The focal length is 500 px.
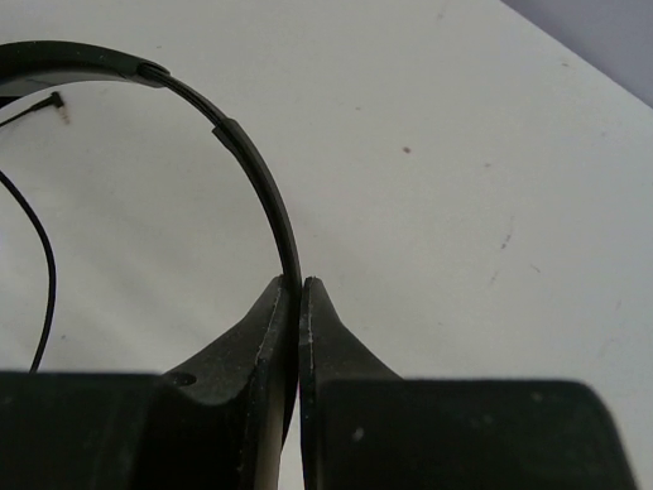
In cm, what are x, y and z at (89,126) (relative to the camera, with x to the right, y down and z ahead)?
(-18.6, -9.2, 37.9)

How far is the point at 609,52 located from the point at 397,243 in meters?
0.305

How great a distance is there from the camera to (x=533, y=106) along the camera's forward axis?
46.3 centimetres

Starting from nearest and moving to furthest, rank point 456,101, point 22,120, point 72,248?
point 72,248, point 22,120, point 456,101

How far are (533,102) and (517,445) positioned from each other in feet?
1.614

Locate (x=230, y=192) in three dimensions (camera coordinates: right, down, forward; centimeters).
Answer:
(-7.4, -4.1, 38.1)

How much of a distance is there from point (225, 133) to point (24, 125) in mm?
329

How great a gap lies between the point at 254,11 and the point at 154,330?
0.970 feet

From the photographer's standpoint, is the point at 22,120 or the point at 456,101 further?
the point at 456,101

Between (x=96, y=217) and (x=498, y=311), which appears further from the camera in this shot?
(x=498, y=311)

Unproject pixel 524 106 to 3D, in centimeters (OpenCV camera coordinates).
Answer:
(18.5, -12.9, 46.1)

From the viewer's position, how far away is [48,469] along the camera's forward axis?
3.0cm

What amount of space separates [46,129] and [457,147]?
1.102 ft

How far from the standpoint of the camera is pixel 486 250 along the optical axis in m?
0.403

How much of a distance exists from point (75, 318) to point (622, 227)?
0.446 meters

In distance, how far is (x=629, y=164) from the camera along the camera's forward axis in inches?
18.08

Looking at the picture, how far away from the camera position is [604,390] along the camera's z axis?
379 millimetres

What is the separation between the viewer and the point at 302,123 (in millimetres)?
413

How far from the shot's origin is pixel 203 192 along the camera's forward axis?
37.7 cm

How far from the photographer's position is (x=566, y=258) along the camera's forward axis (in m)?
0.413

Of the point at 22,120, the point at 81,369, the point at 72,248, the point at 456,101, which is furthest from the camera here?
the point at 456,101

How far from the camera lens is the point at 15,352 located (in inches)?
12.52

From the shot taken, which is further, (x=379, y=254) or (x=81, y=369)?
(x=379, y=254)
